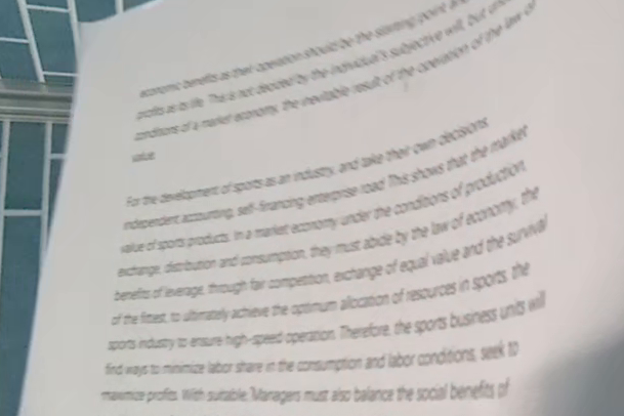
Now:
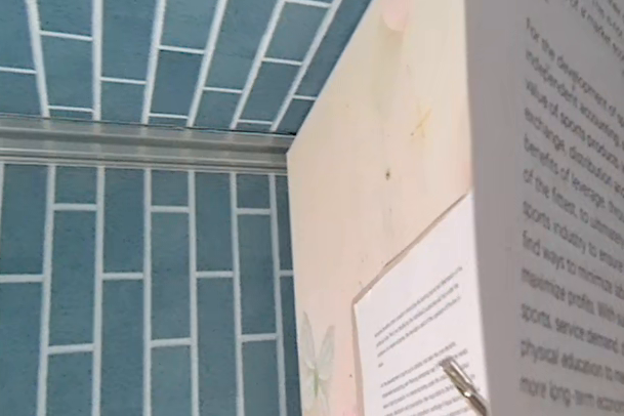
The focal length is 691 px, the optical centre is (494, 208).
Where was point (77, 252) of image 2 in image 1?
hidden
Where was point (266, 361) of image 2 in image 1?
hidden
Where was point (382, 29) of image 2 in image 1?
out of view
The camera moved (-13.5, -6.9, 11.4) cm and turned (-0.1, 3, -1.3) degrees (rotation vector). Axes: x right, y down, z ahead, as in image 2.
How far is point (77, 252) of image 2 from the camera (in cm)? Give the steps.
In image 1: hidden, so can't triangulate
Estimated depth ≈ 65.1 cm
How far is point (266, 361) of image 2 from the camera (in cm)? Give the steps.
In image 1: hidden, so can't triangulate
Estimated depth ≈ 70.4 cm
